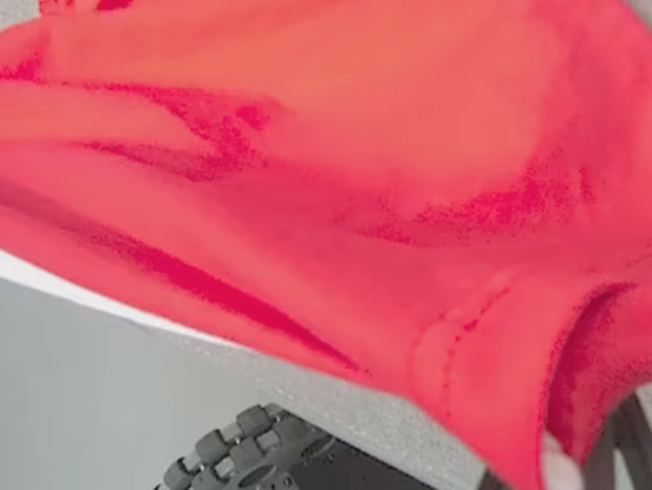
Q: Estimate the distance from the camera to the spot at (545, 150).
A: About 19.2 centimeters.
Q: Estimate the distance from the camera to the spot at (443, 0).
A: About 21.7 centimeters.
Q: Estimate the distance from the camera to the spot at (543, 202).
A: About 19.3 centimeters.
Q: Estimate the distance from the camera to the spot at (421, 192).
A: About 21.0 centimeters.
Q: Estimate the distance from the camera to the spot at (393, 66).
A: About 22.3 centimeters.
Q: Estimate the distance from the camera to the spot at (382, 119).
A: About 22.1 centimeters.
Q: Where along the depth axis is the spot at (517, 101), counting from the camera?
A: About 19.8 centimeters.
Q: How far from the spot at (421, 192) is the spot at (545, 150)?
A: About 3.4 centimeters.
